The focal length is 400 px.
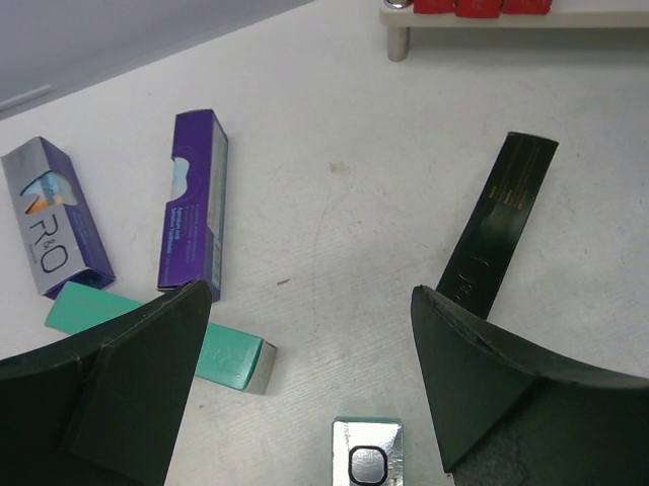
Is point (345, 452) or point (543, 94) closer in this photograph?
point (345, 452)

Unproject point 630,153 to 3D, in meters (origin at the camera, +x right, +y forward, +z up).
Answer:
(0.285, 0.365, 0.087)

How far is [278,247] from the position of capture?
0.376 metres

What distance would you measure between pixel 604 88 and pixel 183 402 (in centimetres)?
47.6

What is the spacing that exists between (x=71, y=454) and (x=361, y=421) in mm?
227

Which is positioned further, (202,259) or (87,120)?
(87,120)

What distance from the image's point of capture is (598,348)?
0.302 meters

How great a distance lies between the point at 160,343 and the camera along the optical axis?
0.352 feet

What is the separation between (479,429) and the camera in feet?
0.280

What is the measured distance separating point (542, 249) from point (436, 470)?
200mm

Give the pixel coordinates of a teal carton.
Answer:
(223, 353)

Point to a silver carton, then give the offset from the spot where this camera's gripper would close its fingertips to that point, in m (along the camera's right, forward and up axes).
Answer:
(56, 218), offset (-0.249, 0.228, 0.045)

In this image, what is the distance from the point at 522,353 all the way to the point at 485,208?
249 millimetres

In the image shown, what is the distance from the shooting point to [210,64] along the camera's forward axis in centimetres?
49.4

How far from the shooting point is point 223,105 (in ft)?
1.514

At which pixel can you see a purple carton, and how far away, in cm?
[193, 213], 34.7 cm

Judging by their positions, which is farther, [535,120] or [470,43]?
[470,43]

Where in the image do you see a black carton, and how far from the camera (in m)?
(501, 218), 0.305 m

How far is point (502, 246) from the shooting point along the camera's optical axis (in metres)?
0.297

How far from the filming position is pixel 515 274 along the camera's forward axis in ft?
1.099

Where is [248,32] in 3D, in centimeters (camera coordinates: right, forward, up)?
(-9.4, 50.8, 27.6)
